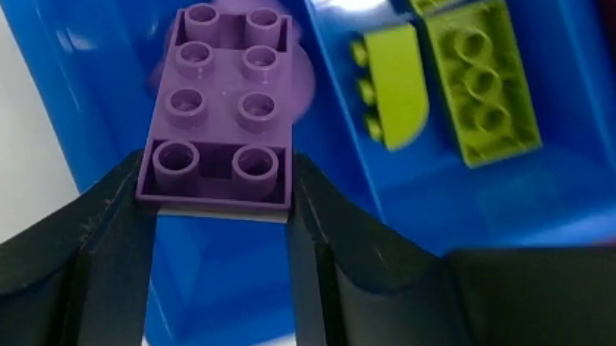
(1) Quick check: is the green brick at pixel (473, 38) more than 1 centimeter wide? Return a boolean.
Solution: true
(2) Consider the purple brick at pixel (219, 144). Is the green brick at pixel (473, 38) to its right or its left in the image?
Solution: right
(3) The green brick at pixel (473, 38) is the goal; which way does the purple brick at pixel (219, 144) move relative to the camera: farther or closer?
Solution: farther
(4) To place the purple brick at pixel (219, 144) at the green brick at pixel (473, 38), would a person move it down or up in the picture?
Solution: up
